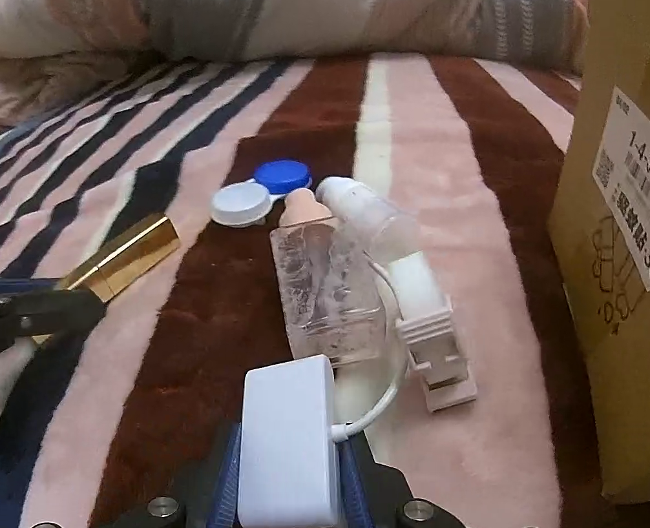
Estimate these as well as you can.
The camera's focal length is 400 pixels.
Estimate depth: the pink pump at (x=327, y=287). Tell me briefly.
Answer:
It's 13.8 cm away.
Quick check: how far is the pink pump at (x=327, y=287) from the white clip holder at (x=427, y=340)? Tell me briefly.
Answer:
It comes to 4.6 cm.
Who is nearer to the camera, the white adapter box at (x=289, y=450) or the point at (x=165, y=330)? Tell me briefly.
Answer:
The white adapter box at (x=289, y=450).
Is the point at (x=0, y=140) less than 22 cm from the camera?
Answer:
no
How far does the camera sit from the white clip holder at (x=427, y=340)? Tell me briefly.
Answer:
Close to 10.3 cm.
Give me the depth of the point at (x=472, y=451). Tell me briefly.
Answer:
About 10.9 cm.
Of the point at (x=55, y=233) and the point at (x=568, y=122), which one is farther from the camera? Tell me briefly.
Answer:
The point at (x=568, y=122) is further away.
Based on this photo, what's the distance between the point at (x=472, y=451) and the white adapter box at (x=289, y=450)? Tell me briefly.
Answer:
I get 5.8 cm.
